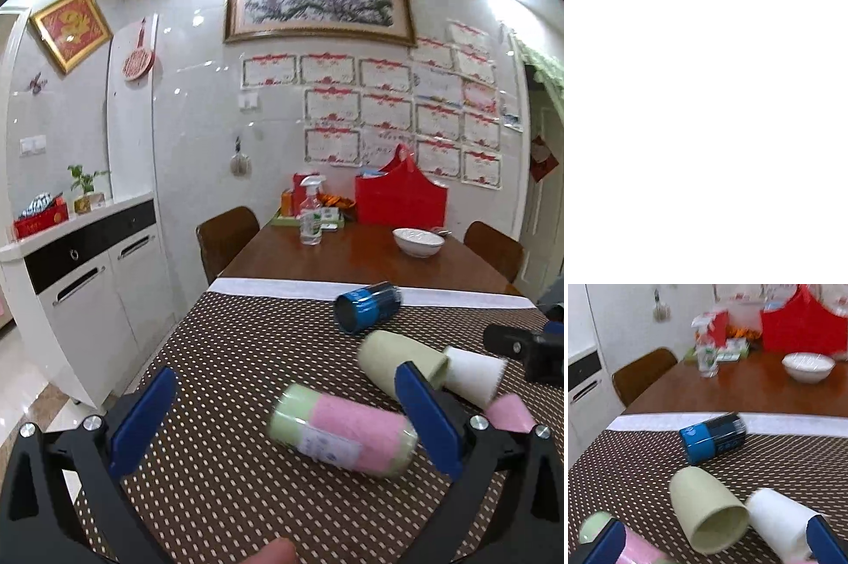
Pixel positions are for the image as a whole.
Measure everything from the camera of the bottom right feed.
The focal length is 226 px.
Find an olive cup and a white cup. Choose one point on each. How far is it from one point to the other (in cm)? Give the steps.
Olive cup: at (708, 511), depth ≈ 23.8 cm
White cup: at (779, 522), depth ≈ 23.6 cm
Gap across the image ≈ 8.0 cm
Depth gap = 23.8 − 23.6 = 0.2 cm
Total distance = √(gap across the image² + depth gap²) = √(8.0² + 0.2²) = 8.0 cm
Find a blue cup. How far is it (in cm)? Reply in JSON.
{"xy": [713, 440], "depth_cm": 38.9}
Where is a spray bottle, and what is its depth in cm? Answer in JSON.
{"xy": [708, 354], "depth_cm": 73.2}
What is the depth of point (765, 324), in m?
0.894
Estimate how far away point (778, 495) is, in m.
0.272
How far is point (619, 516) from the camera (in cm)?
34.2
